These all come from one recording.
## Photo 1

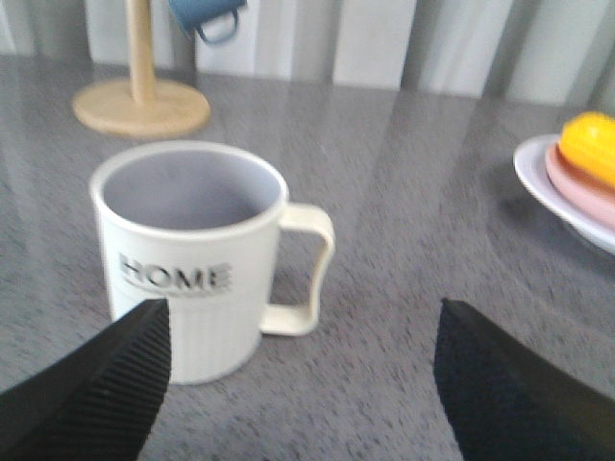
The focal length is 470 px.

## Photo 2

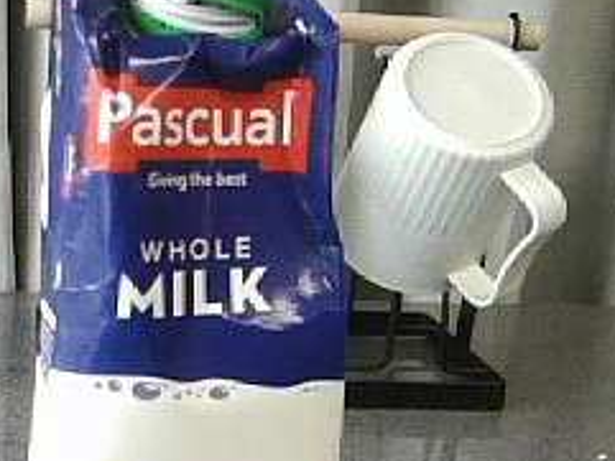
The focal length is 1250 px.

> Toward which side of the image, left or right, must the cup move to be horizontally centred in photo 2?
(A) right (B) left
B
